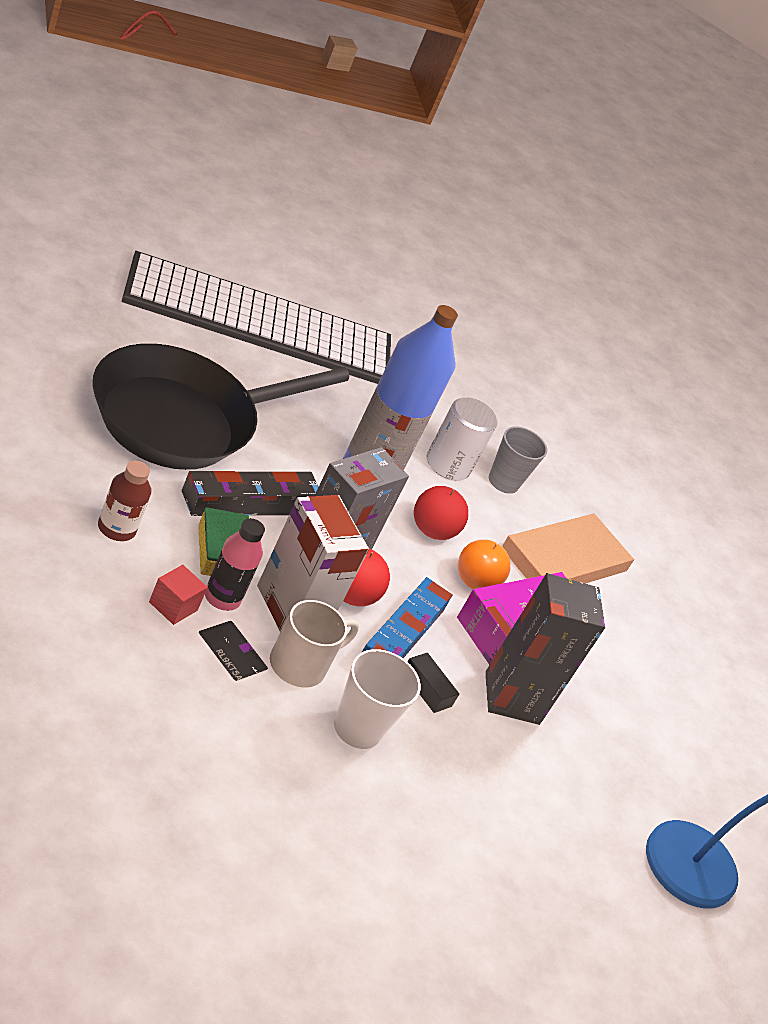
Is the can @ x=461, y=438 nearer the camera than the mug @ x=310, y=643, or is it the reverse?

the mug

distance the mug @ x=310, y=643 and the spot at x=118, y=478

approximately 33 cm

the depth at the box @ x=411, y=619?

approximately 215 cm

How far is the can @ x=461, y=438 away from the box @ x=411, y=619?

approximately 36 cm

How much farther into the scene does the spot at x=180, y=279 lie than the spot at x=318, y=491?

approximately 39 cm

